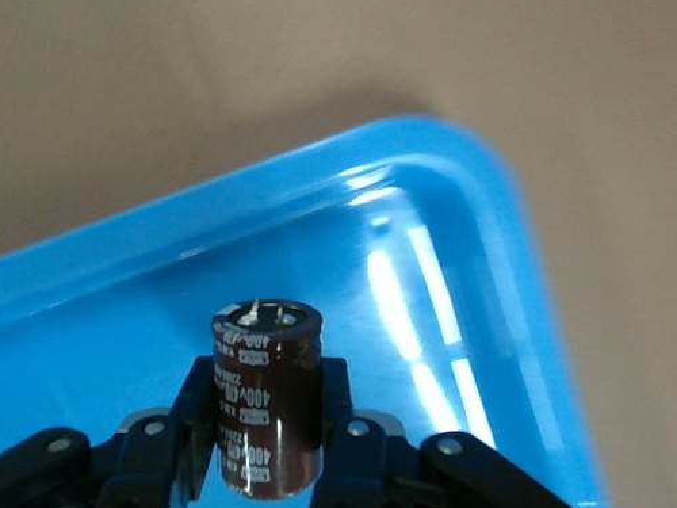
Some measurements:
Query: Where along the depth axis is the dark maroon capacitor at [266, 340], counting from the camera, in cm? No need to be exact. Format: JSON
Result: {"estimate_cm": 13}
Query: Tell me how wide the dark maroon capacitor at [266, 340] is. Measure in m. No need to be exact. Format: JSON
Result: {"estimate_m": 0.03}
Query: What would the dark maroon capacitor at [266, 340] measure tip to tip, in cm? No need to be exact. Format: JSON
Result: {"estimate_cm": 5}
